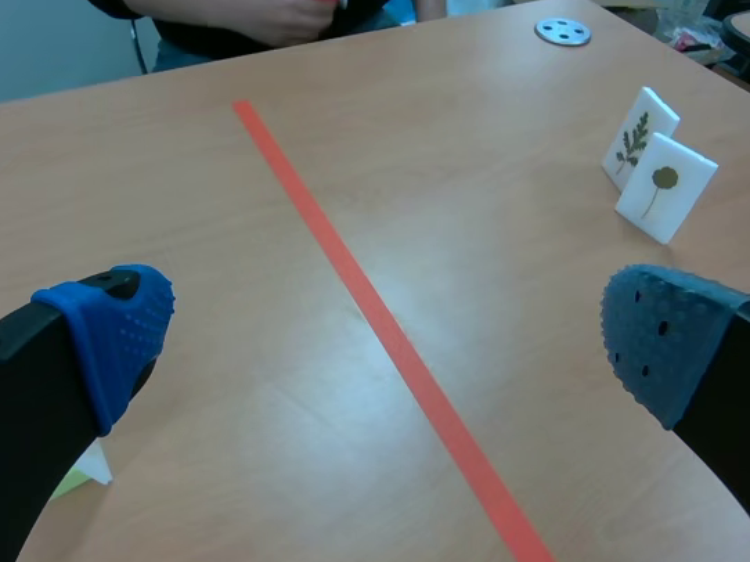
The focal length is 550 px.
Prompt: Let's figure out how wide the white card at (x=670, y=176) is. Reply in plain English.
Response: A grasp on the white card at (x=670, y=176) requires a jaw opening of about 5.7 cm.

